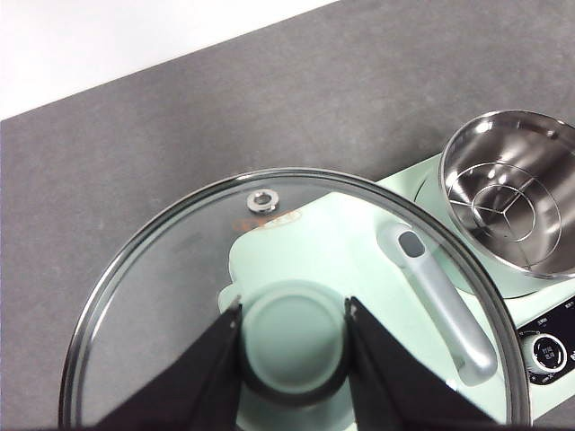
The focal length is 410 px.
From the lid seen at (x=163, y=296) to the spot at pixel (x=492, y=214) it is 33.4 centimeters.
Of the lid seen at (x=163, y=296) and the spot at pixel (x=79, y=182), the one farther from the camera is the spot at pixel (x=79, y=182).
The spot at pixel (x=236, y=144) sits 52.3 centimeters from the camera.
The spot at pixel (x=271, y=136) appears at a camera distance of 52.8 centimeters.
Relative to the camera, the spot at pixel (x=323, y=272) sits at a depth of 36.2 centimeters.
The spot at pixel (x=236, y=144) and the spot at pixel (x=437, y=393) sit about 47.6 centimeters from each other.
